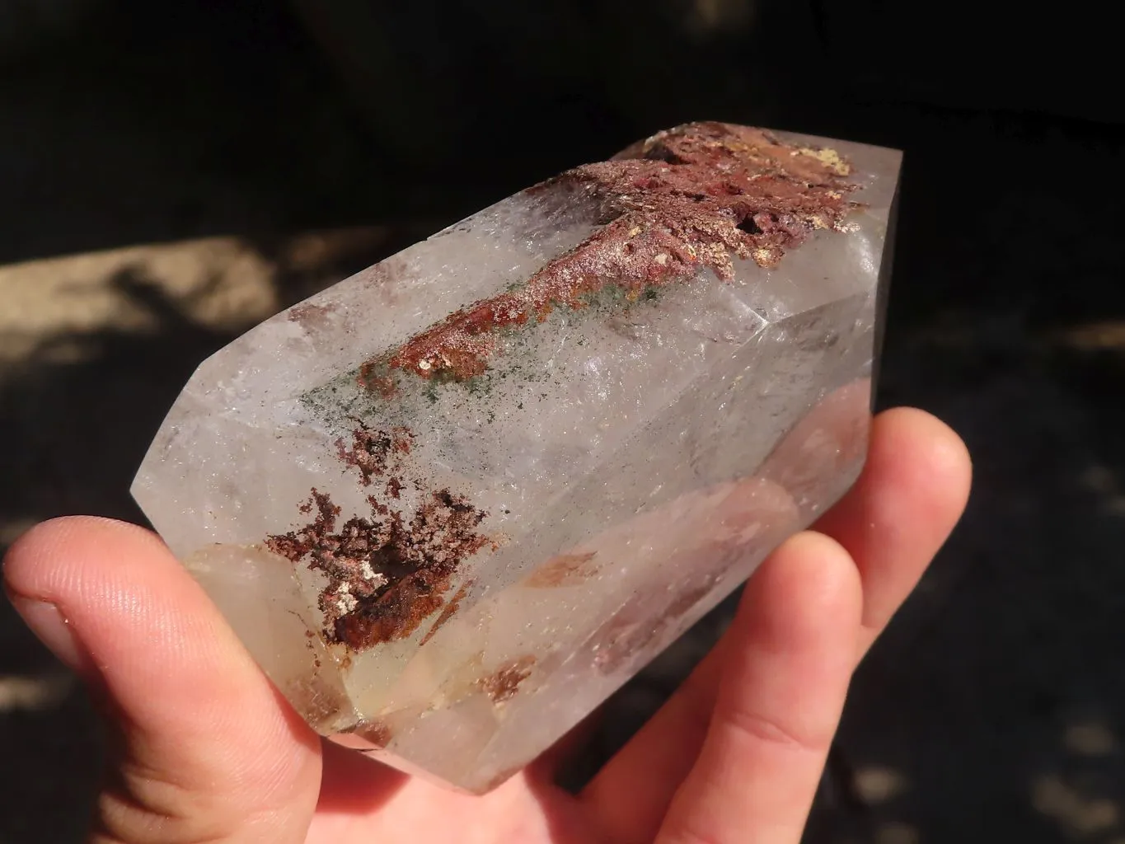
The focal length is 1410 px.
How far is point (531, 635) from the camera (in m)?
0.188
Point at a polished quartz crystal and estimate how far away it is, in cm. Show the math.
Position in the image: (532, 443)
Edges: (240, 635), (892, 202)
Size in pixels = sqrt((892 - 240)^2 + (635 - 202)^2) = 783 px
Actual size ≈ 10.0 cm
Distance = focal length * actual size / size in pixels = 1410 * 10.0 / 783 = 18.0 cm
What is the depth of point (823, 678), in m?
0.201
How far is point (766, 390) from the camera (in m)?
0.189
